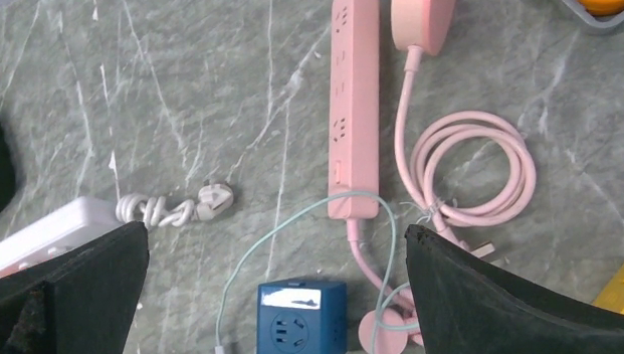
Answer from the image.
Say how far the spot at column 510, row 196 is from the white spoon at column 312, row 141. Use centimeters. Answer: This photo doesn't show any white spoon.
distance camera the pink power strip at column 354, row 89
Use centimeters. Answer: ~35.3 cm.
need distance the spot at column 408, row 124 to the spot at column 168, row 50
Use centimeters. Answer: ~28.2 cm.
